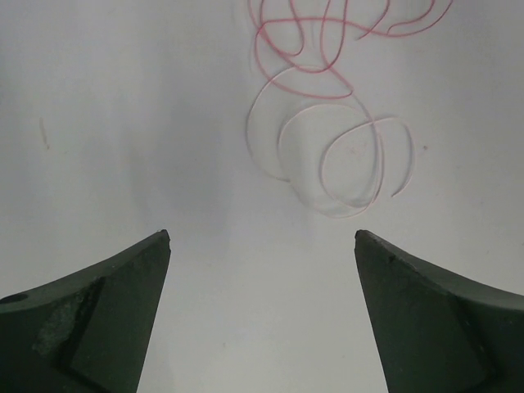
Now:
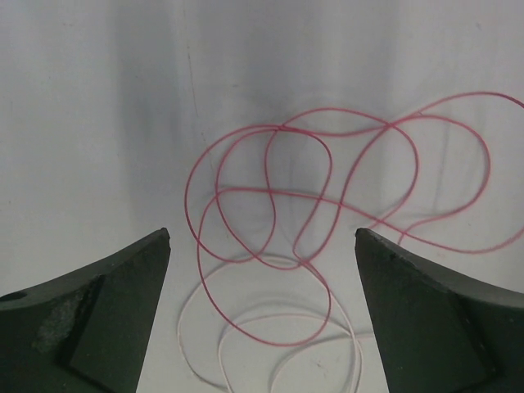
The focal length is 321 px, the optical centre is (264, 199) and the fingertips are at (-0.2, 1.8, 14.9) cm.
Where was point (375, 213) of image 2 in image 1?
[368, 24]
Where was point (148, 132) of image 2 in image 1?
out of view
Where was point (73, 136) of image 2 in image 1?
out of view
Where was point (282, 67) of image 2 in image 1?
out of view
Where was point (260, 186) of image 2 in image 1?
[289, 17]
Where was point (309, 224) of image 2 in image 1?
[326, 39]
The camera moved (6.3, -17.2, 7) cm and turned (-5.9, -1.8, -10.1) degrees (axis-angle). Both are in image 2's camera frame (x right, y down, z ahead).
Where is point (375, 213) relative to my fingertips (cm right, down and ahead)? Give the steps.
In image 1: (368, 24)
Lens distortion: small
Corrected for the turn = (368, 24) rotated by (5.9, 1.8, 10.1) degrees = (421, 0)
Disparity in y = 0 - 213 = -213 px
Pixels from centre = 0 - 199 = -199 px
Depth = (focal length * move down - pixels from centre * move ahead) / disparity = (321 * (-17.2) - (-199) * 7) / (-213) = (-5521.2 - (-1393)) / (-213) = -4128.2 / (-213) = 19.4 cm
Right of the camera = (x - centre x) * depth / focal length = (375 - 264) * 19.4 / 321 = 6.7 cm
Down from the camera = (y - centre y) * depth / focal length = (213 - 199) * 19.4 / 321 = 0.8 cm
From the fingertips = (right, down, depth) - fingertips = (6.7, 0.8, 19.4) - (-0.2, 1.8, 14.9) = (6.9, -1.0, 4.5) cm
Would the fingertips close on that exact spot? no
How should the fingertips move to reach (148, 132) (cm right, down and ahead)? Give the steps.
In image 1: out of view, so can't triangulate
Depth by eye ≈ 17.9 cm
Right of the camera = (x - centre x) * depth / focal length = (148 - 264) * 17.9 / 321 = -6.5 cm
Down from the camera = (y - centre y) * depth / focal length = (132 - 199) * 17.9 / 321 = -3.7 cm
From the fingertips = (right, down, depth) - fingertips = (-6.5, -3.7, 17.9) - (-0.2, 1.8, 14.9) = (-6.3, -5.5, 3.0) cm
Would the fingertips close on that exact spot? no
